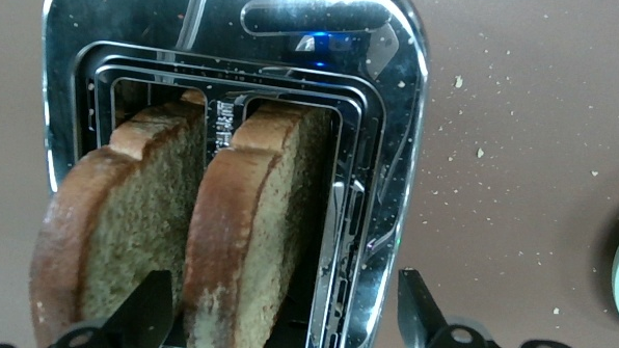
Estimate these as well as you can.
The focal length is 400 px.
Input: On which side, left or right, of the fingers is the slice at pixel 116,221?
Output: Left.
